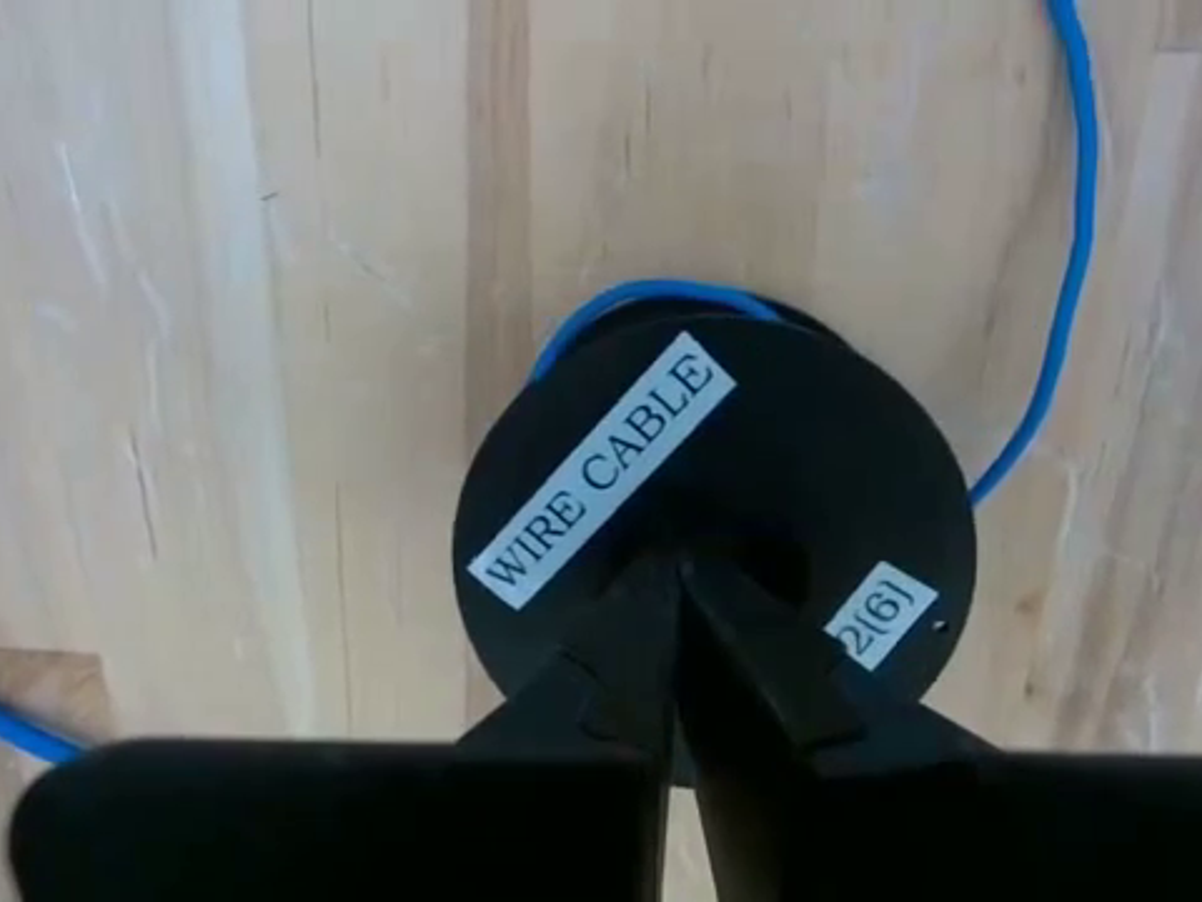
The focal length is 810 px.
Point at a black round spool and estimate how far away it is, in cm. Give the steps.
Location: (812, 472)
Opposite edges: (462, 494), (965, 500)
Size in the image = sqrt((965 - 462)^2 + (500 - 494)^2) = 503 px
Physical size: about 6.6 cm
Distance from the camera = focal length * physical size / size in the image = 810 * 6.6 / 503 = 10.6 cm
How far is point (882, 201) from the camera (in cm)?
12.3
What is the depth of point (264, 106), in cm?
12.6
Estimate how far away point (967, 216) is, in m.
0.123
